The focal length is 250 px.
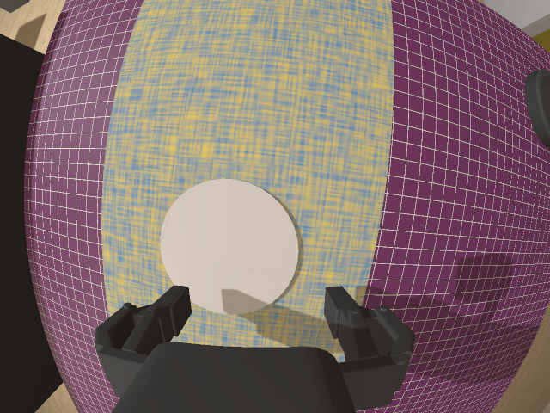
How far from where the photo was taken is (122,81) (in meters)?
0.161

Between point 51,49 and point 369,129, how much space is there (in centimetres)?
31.7

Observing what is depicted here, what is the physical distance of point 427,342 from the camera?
186mm

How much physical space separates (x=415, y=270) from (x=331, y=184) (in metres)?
0.099

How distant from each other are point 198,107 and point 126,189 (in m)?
0.081

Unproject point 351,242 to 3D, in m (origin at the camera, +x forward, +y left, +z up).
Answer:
(0.174, -0.055, -0.025)

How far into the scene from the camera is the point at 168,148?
0.167m

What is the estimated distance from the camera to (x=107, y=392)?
19.7 cm

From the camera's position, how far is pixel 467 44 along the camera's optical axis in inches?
6.10

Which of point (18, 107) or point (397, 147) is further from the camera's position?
point (18, 107)

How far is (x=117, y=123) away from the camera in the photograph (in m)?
0.165

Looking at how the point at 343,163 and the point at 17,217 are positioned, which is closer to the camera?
the point at 343,163

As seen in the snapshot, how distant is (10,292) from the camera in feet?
1.013

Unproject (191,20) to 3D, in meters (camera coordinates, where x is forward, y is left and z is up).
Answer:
(0.155, 0.066, 0.146)

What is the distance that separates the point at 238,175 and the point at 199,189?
28 millimetres

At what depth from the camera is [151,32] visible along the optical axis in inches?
6.14

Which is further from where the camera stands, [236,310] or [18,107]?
[18,107]
